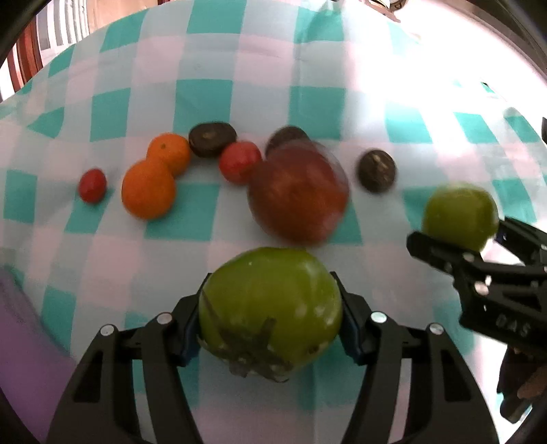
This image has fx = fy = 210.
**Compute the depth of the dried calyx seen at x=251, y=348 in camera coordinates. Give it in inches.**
2.6 inches.

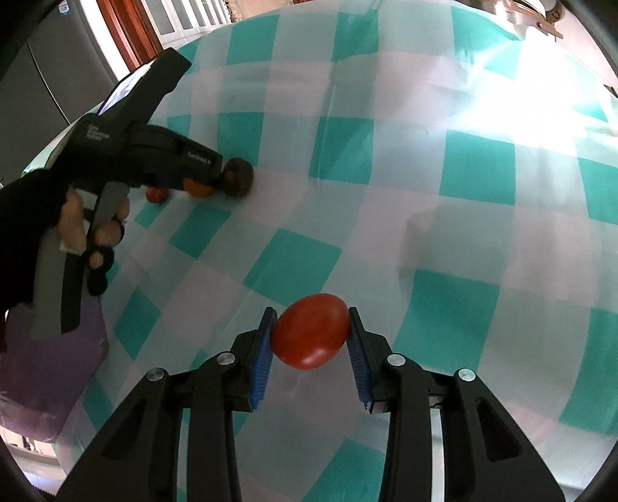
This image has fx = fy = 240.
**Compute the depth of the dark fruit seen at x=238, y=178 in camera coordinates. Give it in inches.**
8.4 inches.

